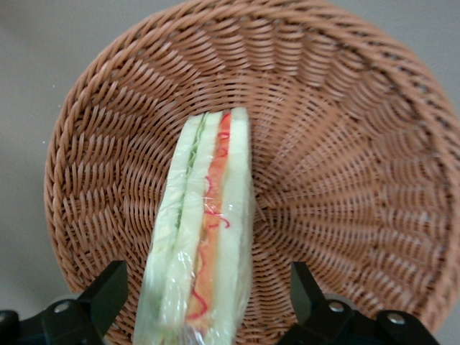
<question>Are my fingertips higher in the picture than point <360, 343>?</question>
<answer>Yes.</answer>
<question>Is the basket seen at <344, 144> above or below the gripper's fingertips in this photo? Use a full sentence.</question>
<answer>The basket seen at <344, 144> appears above the gripper's fingertips in the photo.</answer>
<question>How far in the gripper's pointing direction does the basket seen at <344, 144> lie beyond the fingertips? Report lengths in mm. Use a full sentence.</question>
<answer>In the gripper's forward direction, the gap from the tips to the basket seen at <344, 144> measures 56 mm.</answer>
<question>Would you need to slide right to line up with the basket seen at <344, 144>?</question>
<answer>yes</answer>
